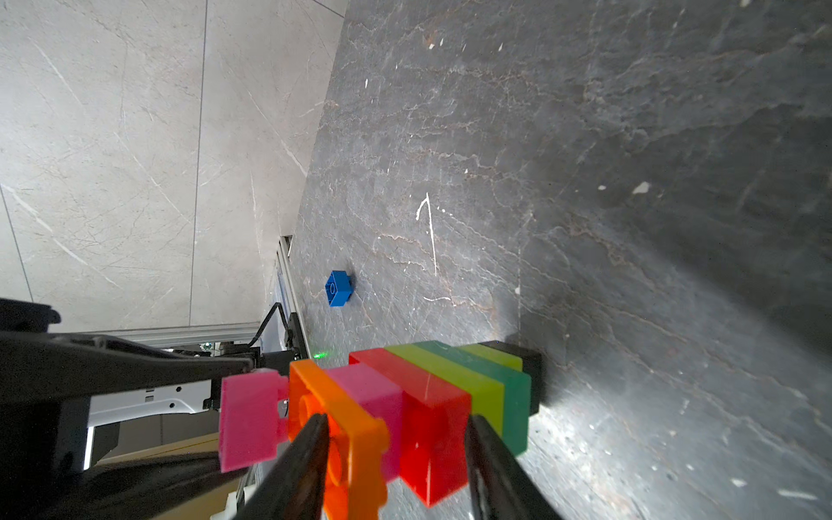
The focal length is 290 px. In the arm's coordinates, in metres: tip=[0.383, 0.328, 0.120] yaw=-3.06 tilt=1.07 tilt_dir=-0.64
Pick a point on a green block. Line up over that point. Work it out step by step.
Green block: pixel (486, 391)
Going straight down, the gripper lands at: (403, 427)
Error right in the picture ≈ -0.002 m
Error up in the picture ≈ 0.003 m
Picture right, in the arm's axes = (cos(yaw), sin(yaw)) = (cos(-3.06), sin(-3.06)) = (-0.997, -0.082)
Picture up, in the arm's axes = (-sin(yaw), cos(yaw)) = (0.082, -0.997)
Move = error right * picture right + error up * picture up = -0.002 * (-0.997, -0.082) + 0.003 * (0.082, -0.997) = (0.002, -0.003) m
Target = tip + move = (0.383, 0.328) + (0.002, -0.003) = (0.385, 0.325) m
Distance to move = sqrt(0.002^2 + (-0.003)^2) = 0.004 m
Already lined up (within 0.02 m)? 0.004 < 0.02, so yes
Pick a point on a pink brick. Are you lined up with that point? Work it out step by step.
Pink brick: pixel (252, 427)
Going straight down, the gripper lands at: (403, 427)
Error right in the picture ≈ -0.061 m
Error up in the picture ≈ -0.011 m
Picture right, in the arm's axes = (cos(yaw), sin(yaw)) = (cos(-3.06), sin(-3.06)) = (-0.997, -0.082)
Picture up, in the arm's axes = (-sin(yaw), cos(yaw)) = (0.082, -0.997)
Move = error right * picture right + error up * picture up = -0.061 * (-0.997, -0.082) + (-0.011) * (0.082, -0.997) = (0.060, 0.016) m
Target = tip + move = (0.383, 0.328) + (0.060, 0.016) = (0.443, 0.344) m
Distance to move = sqrt(0.060^2 + 0.016^2) = 0.062 m
Lined up (within 0.02 m)? 0.062 >= 0.02, so no
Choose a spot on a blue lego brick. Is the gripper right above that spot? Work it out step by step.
Blue lego brick: pixel (339, 289)
Going straight down, the gripper lands at: (403, 427)
Error right in the picture ≈ -0.256 m
Error up in the picture ≈ 0.056 m
Picture right, in the arm's axes = (cos(yaw), sin(yaw)) = (cos(-3.06), sin(-3.06)) = (-0.997, -0.082)
Picture up, in the arm's axes = (-sin(yaw), cos(yaw)) = (0.082, -0.997)
Move = error right * picture right + error up * picture up = -0.256 * (-0.997, -0.082) + 0.056 * (0.082, -0.997) = (0.260, -0.035) m
Target = tip + move = (0.383, 0.328) + (0.260, -0.035) = (0.643, 0.293) m
Distance to move = sqrt(0.260^2 + (-0.035)^2) = 0.262 m
Lined up (within 0.02 m)? 0.262 >= 0.02, so no
